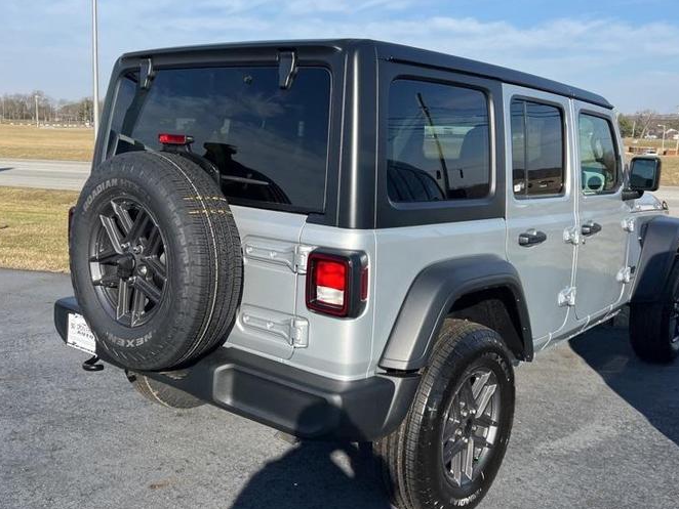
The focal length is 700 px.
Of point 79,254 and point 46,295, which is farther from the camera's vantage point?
point 46,295

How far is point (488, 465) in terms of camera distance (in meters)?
3.28

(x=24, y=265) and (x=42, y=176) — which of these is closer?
(x=24, y=265)

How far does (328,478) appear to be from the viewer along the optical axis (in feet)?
11.4

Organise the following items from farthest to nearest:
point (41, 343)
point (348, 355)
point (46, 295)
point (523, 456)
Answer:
point (46, 295) → point (41, 343) → point (523, 456) → point (348, 355)

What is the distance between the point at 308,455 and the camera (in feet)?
12.1

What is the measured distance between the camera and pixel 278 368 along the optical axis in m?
2.77

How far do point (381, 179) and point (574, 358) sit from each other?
3592mm

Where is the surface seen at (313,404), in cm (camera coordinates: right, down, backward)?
(-10, 55, -258)

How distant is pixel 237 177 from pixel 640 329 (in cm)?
374

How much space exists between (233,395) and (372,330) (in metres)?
0.64

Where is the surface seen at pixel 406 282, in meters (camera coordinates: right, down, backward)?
(0.26, 0.11, -2.78)

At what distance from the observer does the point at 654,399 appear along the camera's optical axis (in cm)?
477

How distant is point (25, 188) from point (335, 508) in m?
16.4

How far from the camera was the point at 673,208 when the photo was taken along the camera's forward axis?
17.7 metres

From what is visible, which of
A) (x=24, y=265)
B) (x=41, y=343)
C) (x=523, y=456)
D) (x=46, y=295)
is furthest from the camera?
(x=24, y=265)

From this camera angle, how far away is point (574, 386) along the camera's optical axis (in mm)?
4978

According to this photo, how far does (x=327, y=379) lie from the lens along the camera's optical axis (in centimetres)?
266

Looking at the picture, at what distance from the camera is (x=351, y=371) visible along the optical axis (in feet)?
8.64

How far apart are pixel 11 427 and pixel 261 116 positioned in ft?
7.63

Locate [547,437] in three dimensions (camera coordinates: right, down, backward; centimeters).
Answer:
(119, 105, -408)

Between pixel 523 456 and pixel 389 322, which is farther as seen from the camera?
pixel 523 456

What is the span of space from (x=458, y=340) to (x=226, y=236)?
1070mm
